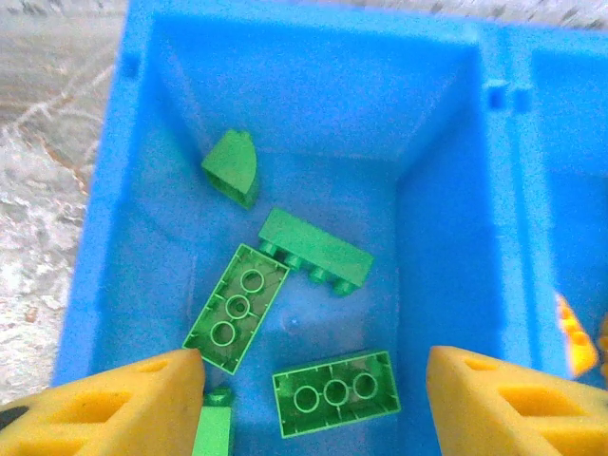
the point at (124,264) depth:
14 centimeters.
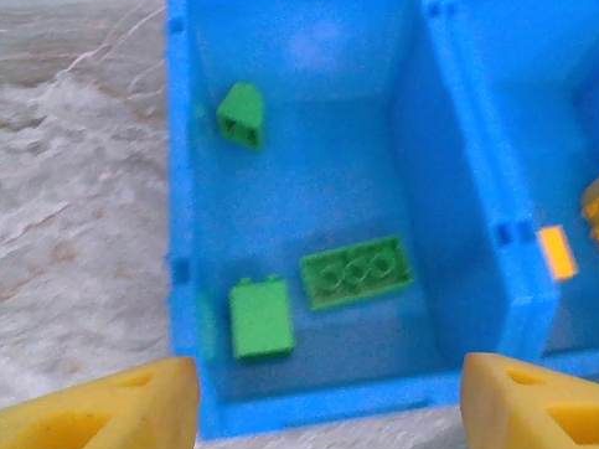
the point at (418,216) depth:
32 centimeters.
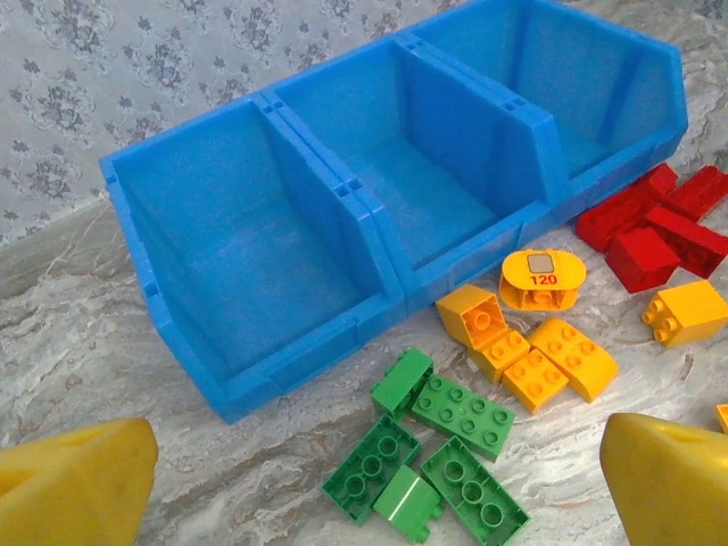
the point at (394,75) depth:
46 centimeters.
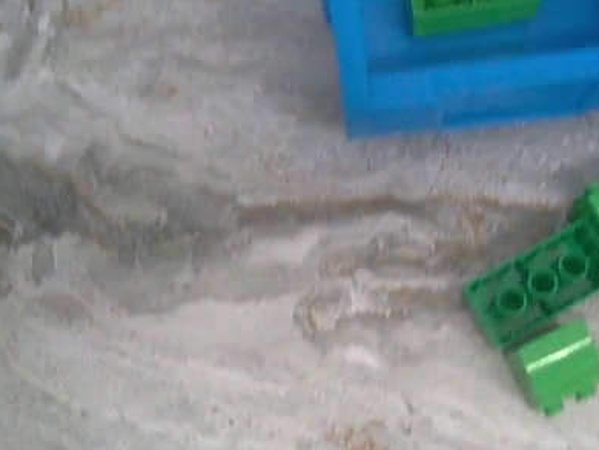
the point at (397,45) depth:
32 centimeters.
